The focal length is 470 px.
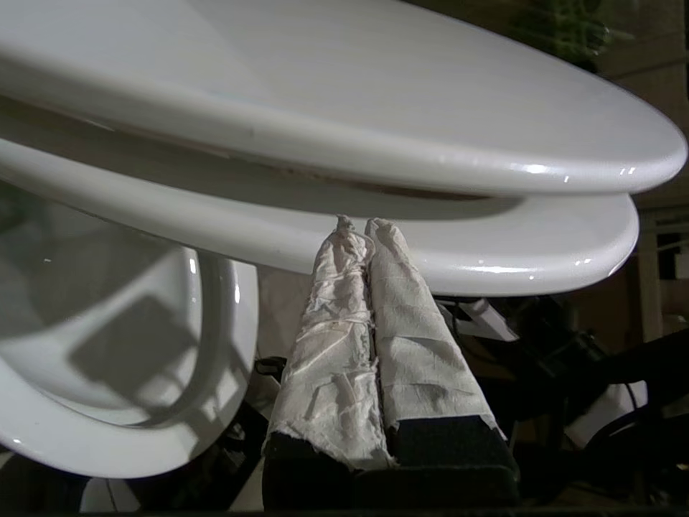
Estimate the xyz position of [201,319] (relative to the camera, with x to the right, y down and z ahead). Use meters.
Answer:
(-0.187, 0.079, 0.592)

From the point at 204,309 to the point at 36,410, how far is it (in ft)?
0.902

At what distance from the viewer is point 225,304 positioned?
0.569m

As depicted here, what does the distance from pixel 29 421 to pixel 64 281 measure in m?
0.261

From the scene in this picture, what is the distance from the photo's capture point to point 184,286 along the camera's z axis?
596 mm

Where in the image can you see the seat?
[503, 251]

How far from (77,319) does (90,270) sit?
6.2cm

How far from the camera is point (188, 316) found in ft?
1.942

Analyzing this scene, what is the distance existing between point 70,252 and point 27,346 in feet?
0.401

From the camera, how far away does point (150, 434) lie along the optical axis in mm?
415

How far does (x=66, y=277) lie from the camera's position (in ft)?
1.775

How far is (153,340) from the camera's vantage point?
1.856 feet

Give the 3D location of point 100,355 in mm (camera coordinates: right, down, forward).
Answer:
(-292, 115, 534)

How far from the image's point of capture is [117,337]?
1.805 ft

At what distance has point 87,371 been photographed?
519mm
